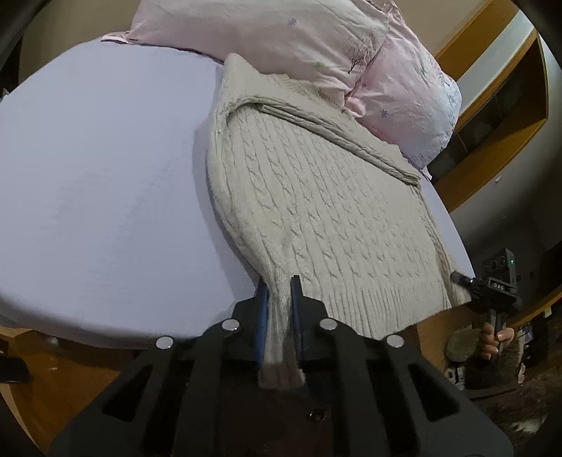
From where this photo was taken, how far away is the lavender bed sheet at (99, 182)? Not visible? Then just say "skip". 0.110m.
